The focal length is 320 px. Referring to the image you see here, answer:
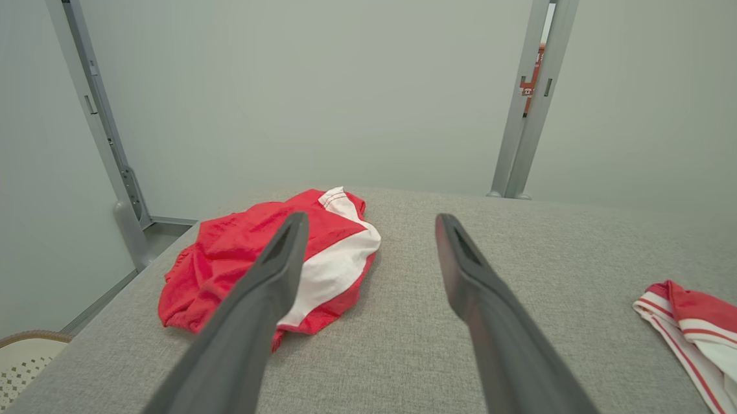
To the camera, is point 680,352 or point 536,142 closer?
point 680,352

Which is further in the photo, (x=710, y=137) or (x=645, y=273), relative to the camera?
(x=710, y=137)

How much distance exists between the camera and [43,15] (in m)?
0.462

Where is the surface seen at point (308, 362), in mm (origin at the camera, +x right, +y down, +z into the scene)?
(-42, 111, 222)

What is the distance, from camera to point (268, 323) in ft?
0.244

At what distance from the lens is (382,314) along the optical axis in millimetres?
258

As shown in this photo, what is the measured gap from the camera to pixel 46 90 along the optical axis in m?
0.485

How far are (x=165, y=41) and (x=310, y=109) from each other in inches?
13.88

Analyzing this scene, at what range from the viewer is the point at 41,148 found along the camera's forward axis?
19.30 inches

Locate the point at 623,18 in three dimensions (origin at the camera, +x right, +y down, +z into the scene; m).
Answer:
(0.475, -0.352, 0.573)

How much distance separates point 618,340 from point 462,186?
55.2cm

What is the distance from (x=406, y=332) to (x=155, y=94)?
32.36 inches

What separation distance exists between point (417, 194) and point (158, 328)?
340mm

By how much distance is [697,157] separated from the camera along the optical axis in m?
0.670

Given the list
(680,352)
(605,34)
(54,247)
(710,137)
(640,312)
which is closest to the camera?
(680,352)

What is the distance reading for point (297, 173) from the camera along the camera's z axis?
0.798 metres

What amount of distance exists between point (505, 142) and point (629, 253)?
1.390ft

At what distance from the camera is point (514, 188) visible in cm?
76.0

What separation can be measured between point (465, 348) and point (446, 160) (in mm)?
565

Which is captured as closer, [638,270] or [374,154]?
[638,270]

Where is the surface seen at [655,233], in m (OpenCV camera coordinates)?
(0.348, 0.032, 0.377)

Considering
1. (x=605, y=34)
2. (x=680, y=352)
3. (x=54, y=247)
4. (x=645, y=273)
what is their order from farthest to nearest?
1. (x=605, y=34)
2. (x=54, y=247)
3. (x=645, y=273)
4. (x=680, y=352)

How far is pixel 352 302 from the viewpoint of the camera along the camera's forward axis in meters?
0.252
